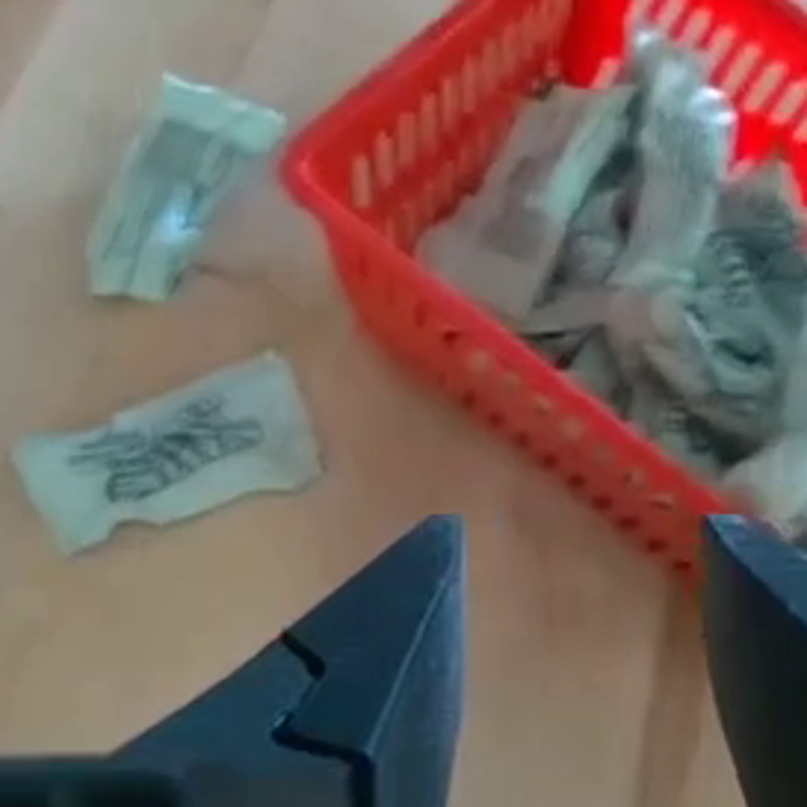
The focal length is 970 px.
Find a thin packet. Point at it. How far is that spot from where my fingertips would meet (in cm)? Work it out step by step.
Where the fingertips would meet: at (604, 568), depth ≈ 10.9 cm
Thin packet: at (211, 131), depth ≈ 21.5 cm
Forward = object depth - fingertip depth = 21.5 - 10.9 = 10.6 cm
Right of the fingertips ≈ -7.7 cm
Down from the fingertips ≈ -7.9 cm
Total distance = √(forward² + right² + down²) = √(10.6² + (-7.7)² + (-7.9)²) = 15.3 cm
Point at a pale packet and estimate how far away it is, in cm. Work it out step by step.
Position in the image: (211, 441)
Edges: (37, 506), (304, 412)
Apparent size = √((304 - 37)² + (506 - 412)²) = 283 px
Actual size ≈ 5.3 cm
Depth = focal length × actual size / apparent size = 970 × 5.3 / 283 = 18.2 cm
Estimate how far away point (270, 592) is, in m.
0.188
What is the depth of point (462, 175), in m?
0.222
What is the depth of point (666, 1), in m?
0.216
